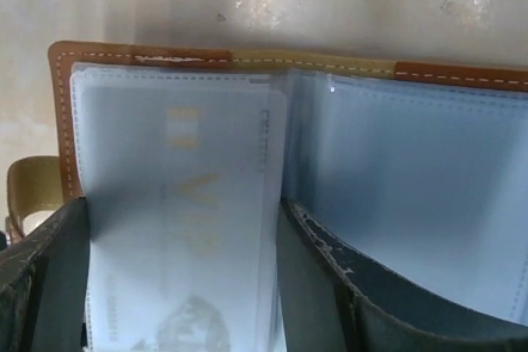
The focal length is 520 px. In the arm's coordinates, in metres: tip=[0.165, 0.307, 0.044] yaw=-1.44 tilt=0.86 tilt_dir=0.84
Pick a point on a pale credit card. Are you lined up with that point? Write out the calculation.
Pale credit card: at (177, 129)
Spot straight below the gripper: (187, 209)
Error right in the image ~ 0.000 m
Error up in the image ~ 0.025 m
Image right, in the arm's axes = (cos(yaw), sin(yaw)) = (cos(-1.44), sin(-1.44)) = (0.130, -0.991)
Image up, in the arm's axes = (-sin(yaw), cos(yaw)) = (0.991, 0.130)
Move = error right * image right + error up * image up = 0.000 * (0.130, -0.991) + 0.025 * (0.991, 0.130) = (0.025, 0.003) m
New position = tip + move = (0.165, 0.307) + (0.025, 0.003) = (0.190, 0.310) m
Distance to move = sqrt(0.025**2 + 0.003**2) = 0.025 m
Lined up (within 0.02 m)? 0.025 >= 0.02, so no
